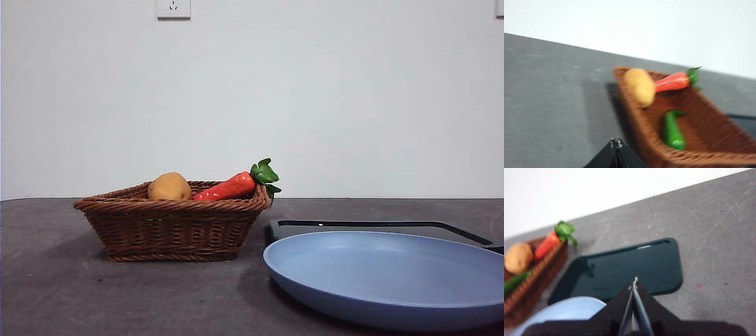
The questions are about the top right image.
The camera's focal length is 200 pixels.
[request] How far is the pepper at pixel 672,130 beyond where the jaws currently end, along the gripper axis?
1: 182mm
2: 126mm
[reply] 1
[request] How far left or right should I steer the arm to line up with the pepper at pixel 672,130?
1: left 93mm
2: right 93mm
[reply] 2
